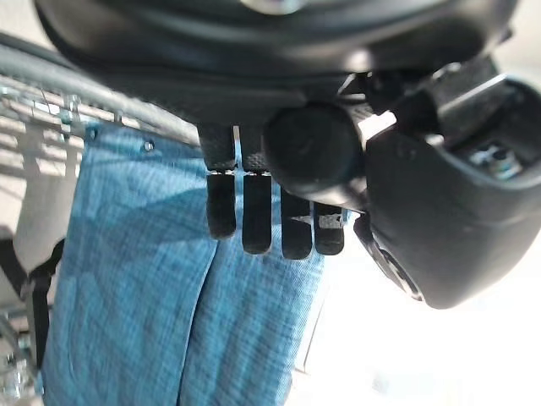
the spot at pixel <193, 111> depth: 0.067 meters
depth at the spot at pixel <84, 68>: 0.050 meters
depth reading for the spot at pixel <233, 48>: 0.044 meters
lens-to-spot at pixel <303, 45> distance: 0.043 meters
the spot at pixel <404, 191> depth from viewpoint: 0.058 meters
